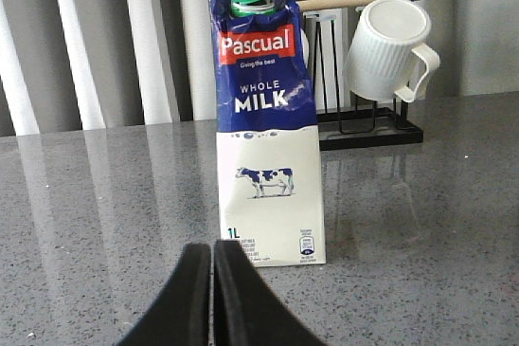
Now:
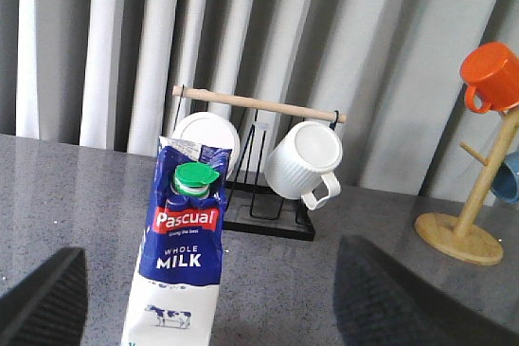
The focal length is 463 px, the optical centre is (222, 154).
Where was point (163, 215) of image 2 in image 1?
[227, 40]
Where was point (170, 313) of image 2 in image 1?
[266, 174]
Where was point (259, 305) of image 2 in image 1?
[377, 198]
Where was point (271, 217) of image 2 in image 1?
[365, 130]
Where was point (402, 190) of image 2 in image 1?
[513, 87]
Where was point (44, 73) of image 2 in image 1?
[96, 57]
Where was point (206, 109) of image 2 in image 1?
hidden
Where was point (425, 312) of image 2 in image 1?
on the gripper
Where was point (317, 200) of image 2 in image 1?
[415, 90]
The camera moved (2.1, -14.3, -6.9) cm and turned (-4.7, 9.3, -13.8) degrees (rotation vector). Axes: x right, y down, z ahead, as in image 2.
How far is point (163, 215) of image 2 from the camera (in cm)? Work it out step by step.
In image 1: (227, 40)
Lens distortion: small
Corrected for the turn = (227, 40) rotated by (4.7, -9.3, 13.8) degrees = (184, -6)
Shift in y = -6 - 215 = -221 px
Pixels from centre = -6 - 154 = -160 px
Depth = (focal length * move down - pixels from centre * move ahead) / shift = (463 * (-14.3) - (-160) * (-6.9)) / (-221) = (-6620.9 - 1104) / (-221) = -7724.9 / (-221) = 35.0 cm
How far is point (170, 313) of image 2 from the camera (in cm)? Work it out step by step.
In image 1: (266, 174)
Lens distortion: small
Corrected for the turn = (266, 174) rotated by (4.7, -9.3, 13.8) degrees = (190, 137)
Shift in y = 137 - 313 = -176 px
Pixels from centre = 137 - 154 = -17 px
Depth = (focal length * move down - pixels from centre * move ahead) / shift = (463 * (-14.3) - (-17) * (-6.9)) / (-176) = (-6620.9 - 117.3) / (-176) = -6738.2 / (-176) = 38.3 cm
